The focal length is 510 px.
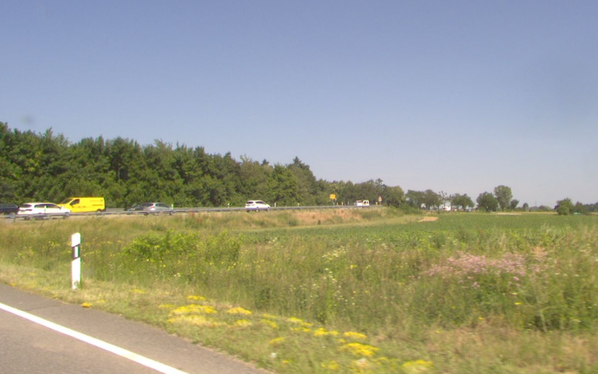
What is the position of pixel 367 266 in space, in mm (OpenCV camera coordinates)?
(1399, 1549, 10294)

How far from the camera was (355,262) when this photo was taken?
10.8m

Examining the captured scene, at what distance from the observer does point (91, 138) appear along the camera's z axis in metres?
72.0

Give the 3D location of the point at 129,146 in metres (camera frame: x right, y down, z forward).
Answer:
(-23.82, -5.41, 75.38)

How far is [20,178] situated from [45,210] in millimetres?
16121

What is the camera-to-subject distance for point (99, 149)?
72.7 metres

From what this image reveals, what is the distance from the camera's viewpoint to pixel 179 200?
77194mm

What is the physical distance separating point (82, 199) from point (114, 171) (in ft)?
50.8

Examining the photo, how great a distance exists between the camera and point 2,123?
206 ft

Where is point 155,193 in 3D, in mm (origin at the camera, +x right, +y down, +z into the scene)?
(-20084, 871, 74477)

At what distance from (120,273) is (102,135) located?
6667 cm

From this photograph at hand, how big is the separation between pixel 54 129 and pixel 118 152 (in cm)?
865

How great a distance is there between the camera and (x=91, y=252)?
1445 centimetres

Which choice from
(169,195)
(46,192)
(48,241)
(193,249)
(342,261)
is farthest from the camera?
(169,195)

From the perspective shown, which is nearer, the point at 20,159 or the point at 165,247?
the point at 165,247

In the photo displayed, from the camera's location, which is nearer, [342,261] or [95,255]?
[342,261]

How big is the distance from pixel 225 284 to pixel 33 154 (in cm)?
6160

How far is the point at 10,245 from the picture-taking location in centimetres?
1825

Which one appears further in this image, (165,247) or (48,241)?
(48,241)

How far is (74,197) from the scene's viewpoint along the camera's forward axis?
5778 cm

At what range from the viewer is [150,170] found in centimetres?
7570

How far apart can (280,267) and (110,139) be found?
69.4 m

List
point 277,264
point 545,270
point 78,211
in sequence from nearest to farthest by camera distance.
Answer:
point 545,270 < point 277,264 < point 78,211
